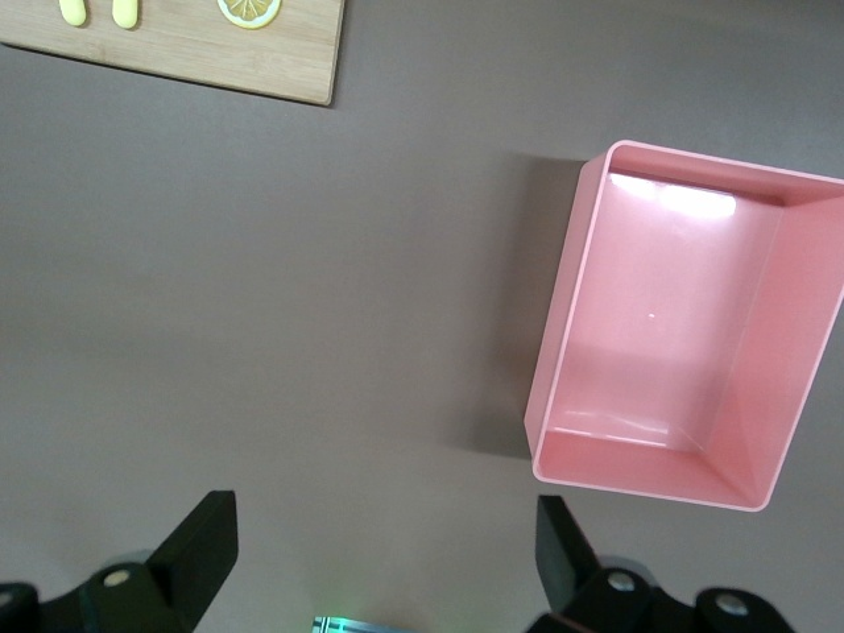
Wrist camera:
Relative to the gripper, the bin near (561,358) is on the right.
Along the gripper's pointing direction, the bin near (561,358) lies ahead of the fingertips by 12 inches.
